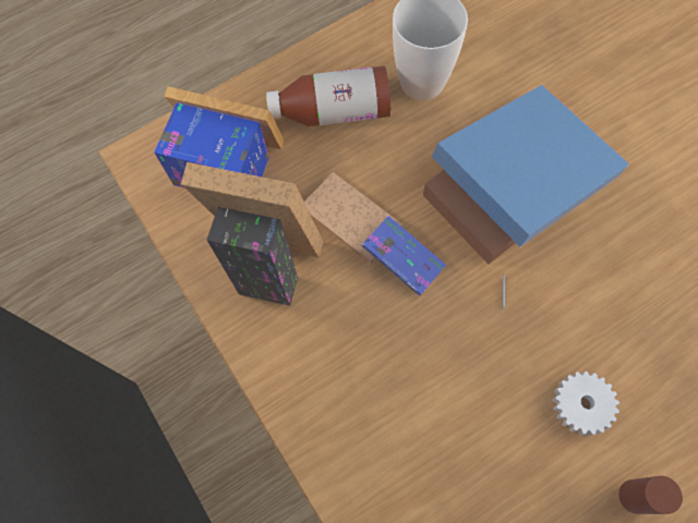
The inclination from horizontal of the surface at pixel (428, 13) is 86 degrees.
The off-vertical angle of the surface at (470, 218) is 90 degrees.
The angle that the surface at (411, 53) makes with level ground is 88 degrees.
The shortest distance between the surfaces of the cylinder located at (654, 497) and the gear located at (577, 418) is 4.8 cm.
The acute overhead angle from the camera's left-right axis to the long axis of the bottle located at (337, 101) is 7 degrees.
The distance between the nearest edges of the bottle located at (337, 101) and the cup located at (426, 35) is 1.3 cm.
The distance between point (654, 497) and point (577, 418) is 9.6 cm.
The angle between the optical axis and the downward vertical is 21 degrees.
